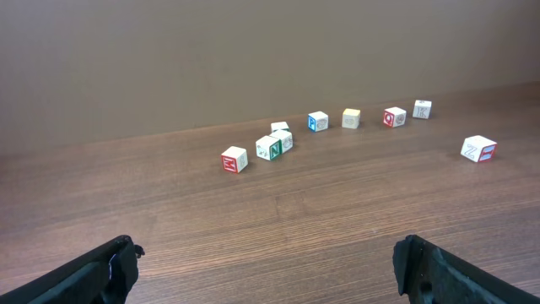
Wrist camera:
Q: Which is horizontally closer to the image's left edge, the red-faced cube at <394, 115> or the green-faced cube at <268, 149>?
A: the green-faced cube
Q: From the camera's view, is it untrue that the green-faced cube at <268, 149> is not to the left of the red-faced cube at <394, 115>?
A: yes
